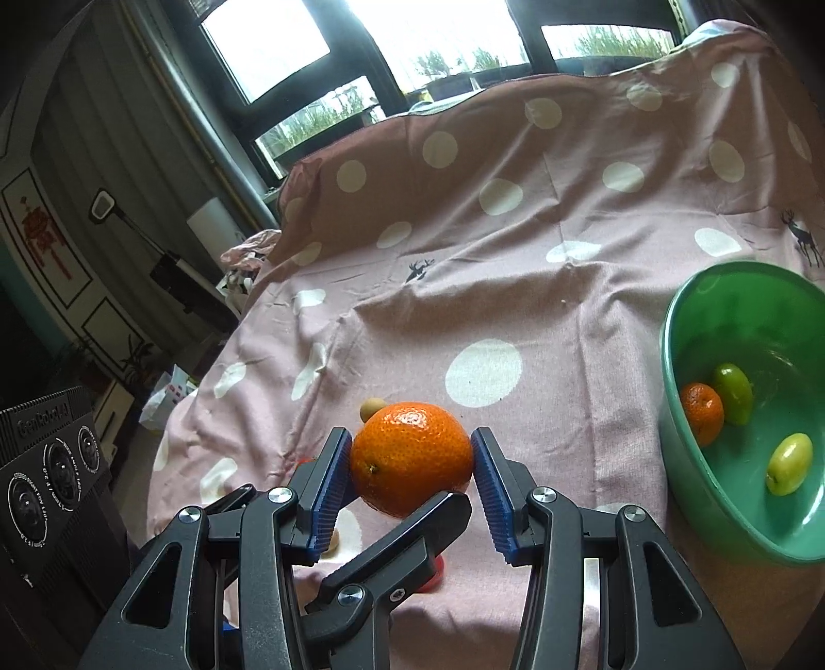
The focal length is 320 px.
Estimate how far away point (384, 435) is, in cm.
10.2
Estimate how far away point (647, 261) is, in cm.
26.2
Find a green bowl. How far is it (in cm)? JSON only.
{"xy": [667, 349], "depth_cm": 12.4}
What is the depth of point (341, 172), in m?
0.568
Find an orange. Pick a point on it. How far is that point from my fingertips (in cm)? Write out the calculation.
Where the fingertips would meet: at (414, 441), depth ≈ 12.9 cm
Orange: at (413, 459), depth ≈ 9.7 cm
Forward = object depth - fingertip depth = 9.7 - 12.9 = -3.2 cm
Right of the fingertips ≈ 0.0 cm
Down from the fingertips ≈ -0.3 cm
Distance = sqrt(forward^2 + right^2 + down^2) = sqrt((-3.2)^2 + 0.0^2 + (-0.3)^2) = 3.2 cm
